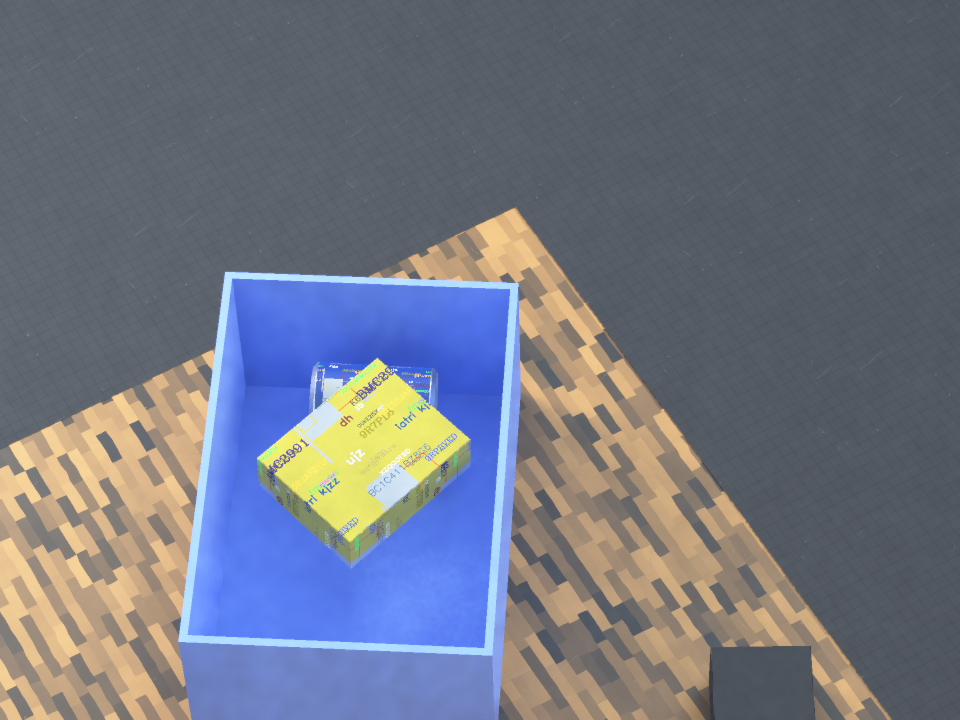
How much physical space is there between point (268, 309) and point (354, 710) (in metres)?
0.392

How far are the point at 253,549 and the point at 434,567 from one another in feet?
0.535

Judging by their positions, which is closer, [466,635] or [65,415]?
[466,635]

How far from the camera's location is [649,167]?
15.001 ft

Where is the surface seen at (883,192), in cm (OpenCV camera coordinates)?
(49.5, -20.5, 454.3)

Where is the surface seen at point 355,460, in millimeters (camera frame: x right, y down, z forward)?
(-106, 86, 3160)

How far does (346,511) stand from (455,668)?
0.559 feet

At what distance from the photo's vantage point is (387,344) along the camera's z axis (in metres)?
3.343

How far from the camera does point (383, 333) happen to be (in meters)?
3.329

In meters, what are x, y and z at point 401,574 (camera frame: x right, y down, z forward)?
(-0.070, 0.191, 3.291)

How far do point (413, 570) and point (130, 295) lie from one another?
126.6 centimetres

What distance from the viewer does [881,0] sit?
4719mm

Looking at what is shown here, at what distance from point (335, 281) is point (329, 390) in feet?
0.321

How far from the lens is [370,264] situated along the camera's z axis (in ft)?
14.750

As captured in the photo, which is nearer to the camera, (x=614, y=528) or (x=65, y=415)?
(x=614, y=528)

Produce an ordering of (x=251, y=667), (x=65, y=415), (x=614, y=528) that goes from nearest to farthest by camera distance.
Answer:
(x=251, y=667), (x=614, y=528), (x=65, y=415)

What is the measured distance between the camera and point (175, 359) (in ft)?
14.504

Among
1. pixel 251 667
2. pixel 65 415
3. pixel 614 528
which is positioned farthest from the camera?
pixel 65 415

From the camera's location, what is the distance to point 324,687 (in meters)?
3.109

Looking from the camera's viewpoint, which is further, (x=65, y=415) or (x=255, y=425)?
(x=65, y=415)

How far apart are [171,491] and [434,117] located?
1.361 metres

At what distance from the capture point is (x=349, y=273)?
448.9 centimetres

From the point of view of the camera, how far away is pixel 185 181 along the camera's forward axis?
457.5 cm
